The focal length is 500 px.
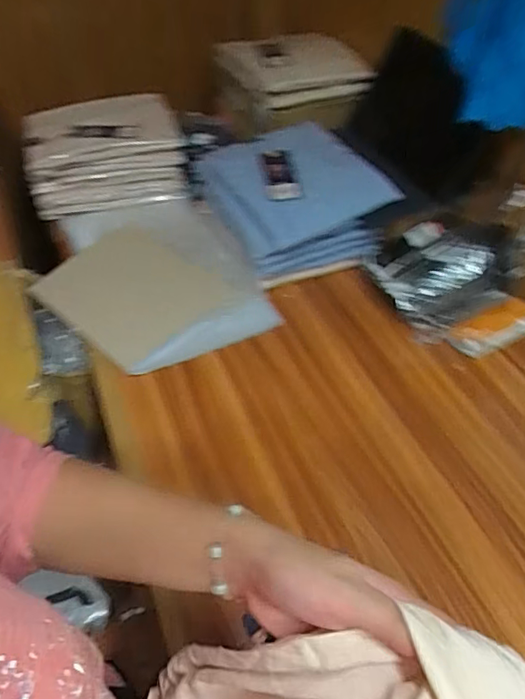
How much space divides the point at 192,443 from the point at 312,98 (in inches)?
26.28

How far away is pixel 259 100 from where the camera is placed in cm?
89.1

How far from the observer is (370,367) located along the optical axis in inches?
26.70

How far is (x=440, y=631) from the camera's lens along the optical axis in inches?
9.11

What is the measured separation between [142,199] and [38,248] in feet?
0.890

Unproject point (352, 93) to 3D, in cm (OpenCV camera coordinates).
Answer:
(16.7, -47.7, 92.2)

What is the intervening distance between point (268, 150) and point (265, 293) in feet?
0.791

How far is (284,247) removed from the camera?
2.368ft

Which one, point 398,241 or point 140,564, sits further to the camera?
point 398,241

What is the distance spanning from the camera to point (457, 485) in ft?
1.924

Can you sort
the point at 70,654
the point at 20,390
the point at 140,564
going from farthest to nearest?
1. the point at 20,390
2. the point at 140,564
3. the point at 70,654

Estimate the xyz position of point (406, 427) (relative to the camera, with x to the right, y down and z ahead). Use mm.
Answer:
(184, 99, 631)

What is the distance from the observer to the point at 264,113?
0.921 metres

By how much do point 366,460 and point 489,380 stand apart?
0.210 metres

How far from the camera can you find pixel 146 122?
0.891 metres

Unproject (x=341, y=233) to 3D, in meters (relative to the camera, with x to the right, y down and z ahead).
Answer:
(0.119, -0.175, 0.744)

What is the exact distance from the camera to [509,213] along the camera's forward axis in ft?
2.307

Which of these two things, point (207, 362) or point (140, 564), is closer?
point (140, 564)

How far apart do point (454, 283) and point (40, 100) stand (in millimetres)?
993

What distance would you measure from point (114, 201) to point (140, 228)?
65 mm

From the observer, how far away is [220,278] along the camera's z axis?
0.769 meters

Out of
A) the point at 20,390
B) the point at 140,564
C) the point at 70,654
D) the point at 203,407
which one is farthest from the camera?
the point at 20,390

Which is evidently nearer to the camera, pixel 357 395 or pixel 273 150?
pixel 357 395
